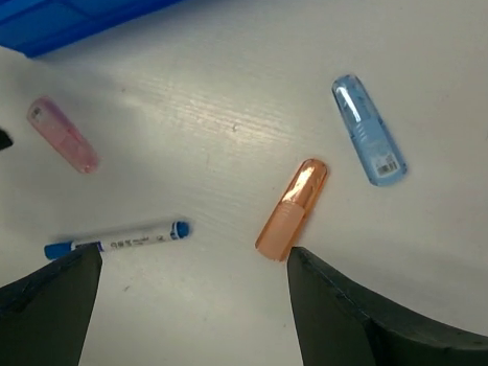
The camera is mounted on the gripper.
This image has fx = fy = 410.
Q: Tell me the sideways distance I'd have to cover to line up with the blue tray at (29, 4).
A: 0.123 meters left
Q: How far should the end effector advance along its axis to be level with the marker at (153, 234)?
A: 0.125 meters
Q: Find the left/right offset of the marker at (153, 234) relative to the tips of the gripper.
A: 0.042 meters left
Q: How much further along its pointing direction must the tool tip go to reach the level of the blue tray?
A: 0.212 meters
